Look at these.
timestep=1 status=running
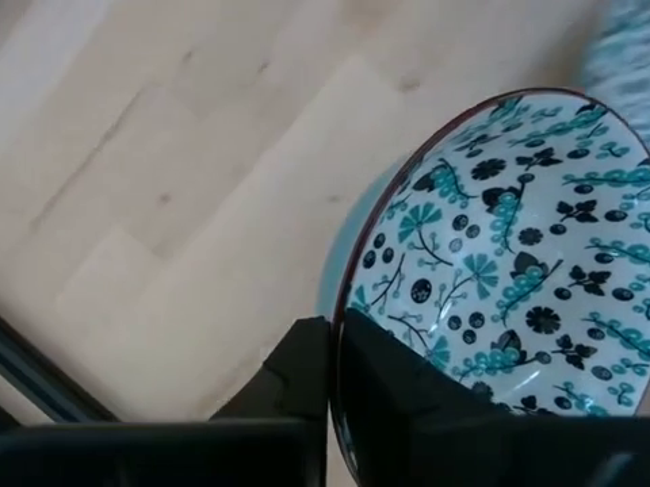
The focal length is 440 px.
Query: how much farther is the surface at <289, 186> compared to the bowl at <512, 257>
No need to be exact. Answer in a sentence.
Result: With the bowl at <512, 257> set to zero depth, the surface at <289, 186> sits at 0.13 m.
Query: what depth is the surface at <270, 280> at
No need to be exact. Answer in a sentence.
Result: From where the picture was taken, the surface at <270, 280> is about 0.30 m away.
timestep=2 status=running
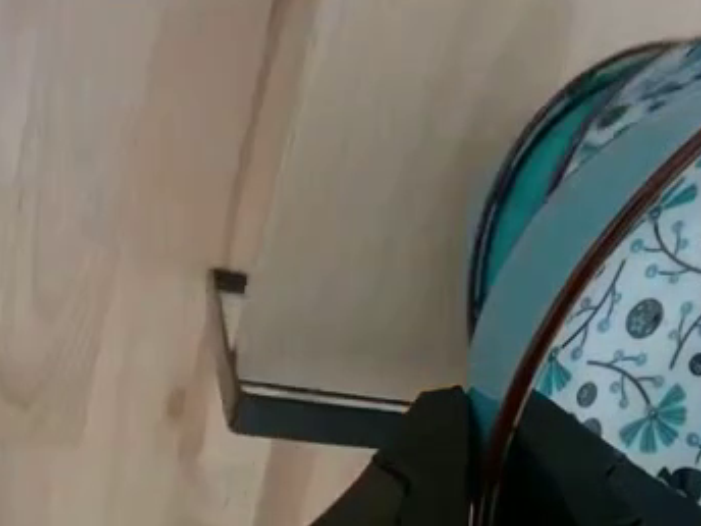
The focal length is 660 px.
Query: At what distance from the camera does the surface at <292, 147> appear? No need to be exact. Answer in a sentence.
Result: The photo places the surface at <292, 147> at a depth of 0.20 m.
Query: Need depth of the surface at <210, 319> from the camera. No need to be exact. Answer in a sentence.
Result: The surface at <210, 319> has a depth from the camera of 0.34 m.
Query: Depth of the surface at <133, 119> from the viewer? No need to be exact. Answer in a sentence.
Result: From the lens, the surface at <133, 119> is about 0.32 m away.
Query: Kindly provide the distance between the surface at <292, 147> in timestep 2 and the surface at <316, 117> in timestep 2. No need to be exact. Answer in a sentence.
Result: Between the surface at <292, 147> in timestep 2 and the surface at <316, 117> in timestep 2, the distance is 0.01 m.
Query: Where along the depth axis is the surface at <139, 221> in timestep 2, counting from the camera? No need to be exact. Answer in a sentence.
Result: The photo places the surface at <139, 221> in timestep 2 at a depth of 0.33 m.
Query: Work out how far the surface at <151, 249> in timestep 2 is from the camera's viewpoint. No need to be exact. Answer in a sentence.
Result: The depth of the surface at <151, 249> in timestep 2 is 0.33 m.
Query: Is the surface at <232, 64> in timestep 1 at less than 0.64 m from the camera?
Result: yes
